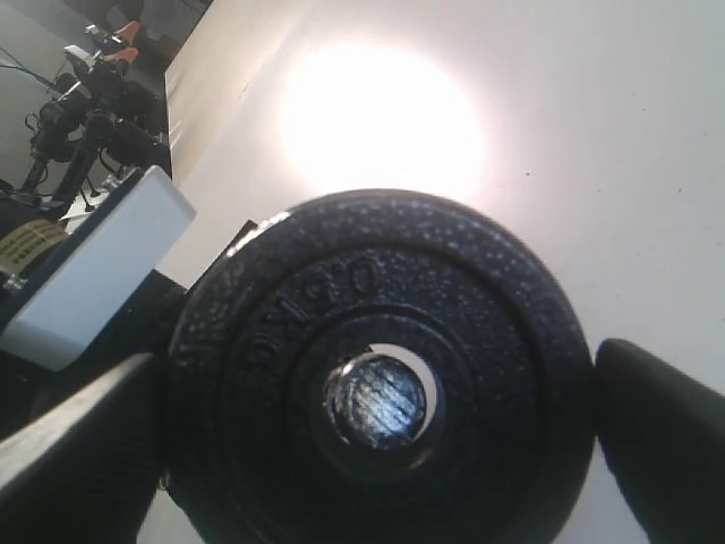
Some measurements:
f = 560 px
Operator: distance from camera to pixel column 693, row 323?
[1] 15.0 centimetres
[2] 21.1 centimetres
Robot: [2]
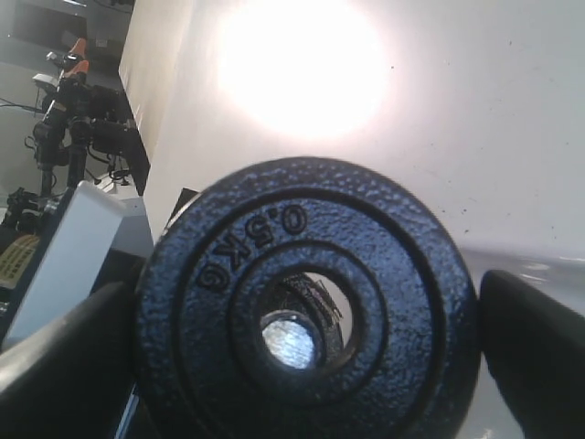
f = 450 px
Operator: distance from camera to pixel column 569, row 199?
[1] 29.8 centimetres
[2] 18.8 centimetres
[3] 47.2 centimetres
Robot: [2]
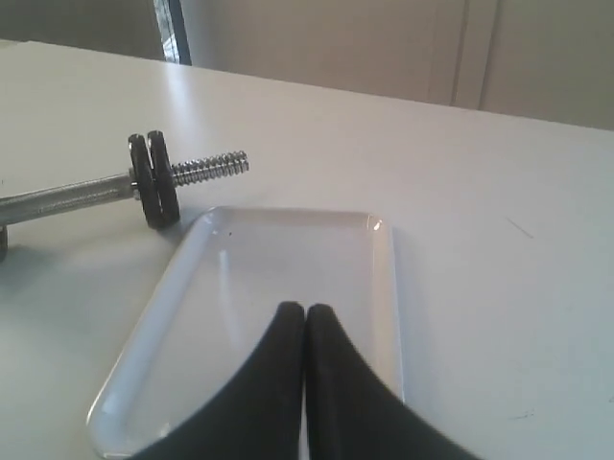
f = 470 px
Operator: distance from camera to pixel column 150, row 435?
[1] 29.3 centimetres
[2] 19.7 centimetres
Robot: [1]
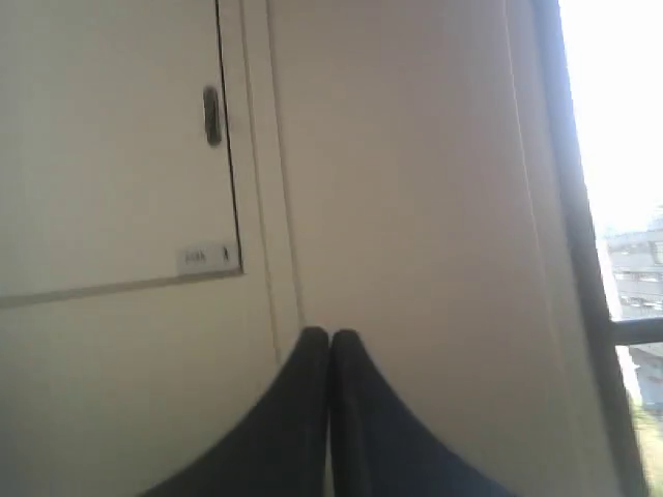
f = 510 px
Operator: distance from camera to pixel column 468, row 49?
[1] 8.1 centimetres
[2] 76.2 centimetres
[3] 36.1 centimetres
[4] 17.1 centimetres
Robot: [2]
